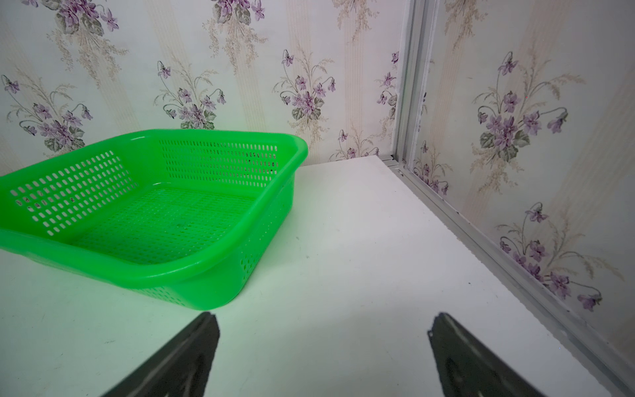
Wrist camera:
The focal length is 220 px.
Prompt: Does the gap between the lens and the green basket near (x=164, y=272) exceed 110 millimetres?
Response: Yes.

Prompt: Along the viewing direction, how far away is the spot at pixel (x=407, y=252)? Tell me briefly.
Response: The spot at pixel (x=407, y=252) has a depth from the camera of 275 millimetres.

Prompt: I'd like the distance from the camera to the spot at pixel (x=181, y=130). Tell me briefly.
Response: The camera sees the spot at pixel (x=181, y=130) at a depth of 402 millimetres.

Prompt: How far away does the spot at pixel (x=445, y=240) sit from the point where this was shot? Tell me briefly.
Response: The distance between the lens and the spot at pixel (x=445, y=240) is 287 millimetres.

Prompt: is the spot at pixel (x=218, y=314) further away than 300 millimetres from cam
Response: No.

